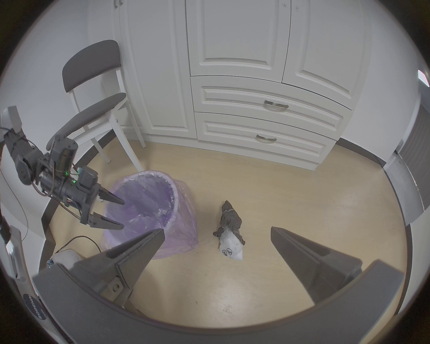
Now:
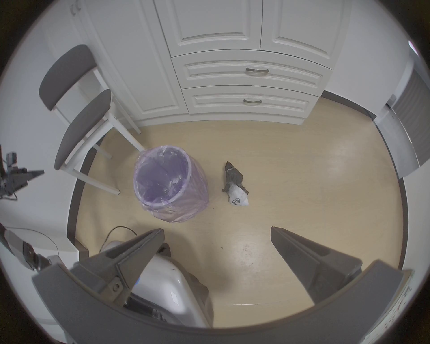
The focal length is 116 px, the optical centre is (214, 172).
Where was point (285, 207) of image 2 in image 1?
[286, 266]
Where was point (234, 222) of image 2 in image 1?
[220, 276]
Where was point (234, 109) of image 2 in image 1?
[245, 143]
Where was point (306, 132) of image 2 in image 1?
[319, 178]
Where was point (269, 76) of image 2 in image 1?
[287, 112]
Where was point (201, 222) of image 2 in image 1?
[178, 265]
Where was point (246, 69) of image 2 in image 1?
[265, 102]
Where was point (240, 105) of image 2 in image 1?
[252, 140]
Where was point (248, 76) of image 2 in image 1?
[265, 109]
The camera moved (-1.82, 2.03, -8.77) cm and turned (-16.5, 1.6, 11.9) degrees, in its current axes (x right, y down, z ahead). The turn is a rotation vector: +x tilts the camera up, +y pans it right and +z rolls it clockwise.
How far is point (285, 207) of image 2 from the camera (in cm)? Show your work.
Match in image 1: (286, 266)
Lens distortion: too large to triangulate
Estimated depth ≈ 50.6 cm
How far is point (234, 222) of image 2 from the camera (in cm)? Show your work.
Match in image 1: (220, 276)
Lens distortion: too large to triangulate
Estimated depth ≈ 50.9 cm
